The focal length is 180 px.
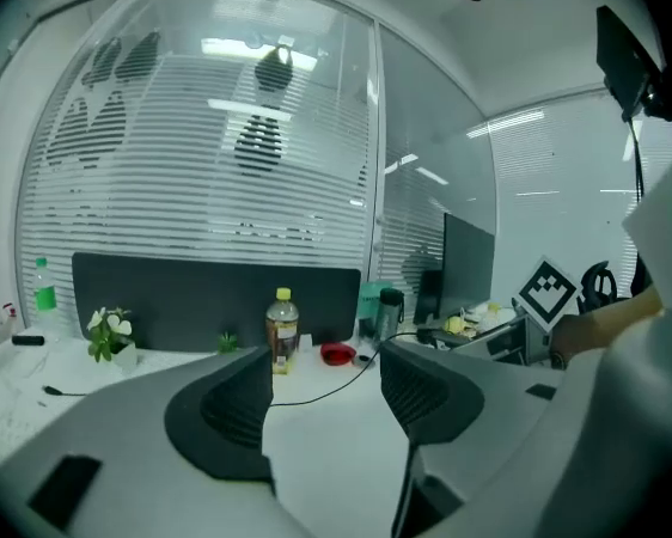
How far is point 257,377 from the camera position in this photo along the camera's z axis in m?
0.069

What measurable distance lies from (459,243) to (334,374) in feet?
1.992

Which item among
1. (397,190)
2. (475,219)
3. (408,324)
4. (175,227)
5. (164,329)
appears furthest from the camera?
(475,219)

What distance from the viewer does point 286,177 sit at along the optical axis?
0.458 meters

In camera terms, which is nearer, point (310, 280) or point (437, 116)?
point (310, 280)

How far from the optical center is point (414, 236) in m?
0.704

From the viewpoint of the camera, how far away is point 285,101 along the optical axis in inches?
16.20

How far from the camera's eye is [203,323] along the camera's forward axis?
0.354m

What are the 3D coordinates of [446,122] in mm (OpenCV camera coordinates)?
(644, -817, 758)

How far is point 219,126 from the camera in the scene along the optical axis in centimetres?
35.0

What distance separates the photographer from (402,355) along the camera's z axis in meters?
0.072

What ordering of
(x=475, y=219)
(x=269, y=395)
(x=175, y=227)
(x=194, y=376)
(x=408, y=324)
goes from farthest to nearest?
(x=475, y=219) > (x=408, y=324) > (x=175, y=227) > (x=269, y=395) > (x=194, y=376)

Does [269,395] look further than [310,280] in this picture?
No

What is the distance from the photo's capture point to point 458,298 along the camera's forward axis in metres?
0.637

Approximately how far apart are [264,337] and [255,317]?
6.3cm

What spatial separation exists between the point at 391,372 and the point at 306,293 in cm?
39.7

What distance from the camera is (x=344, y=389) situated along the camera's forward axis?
360 mm

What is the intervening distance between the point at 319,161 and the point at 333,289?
1.267 ft

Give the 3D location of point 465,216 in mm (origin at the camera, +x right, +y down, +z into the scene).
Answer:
(761, -293, 912)

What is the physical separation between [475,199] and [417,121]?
2.120 ft

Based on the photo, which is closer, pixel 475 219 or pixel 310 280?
pixel 310 280

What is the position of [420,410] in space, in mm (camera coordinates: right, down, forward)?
(35, 59, 61)

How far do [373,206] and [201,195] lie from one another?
51.0 cm
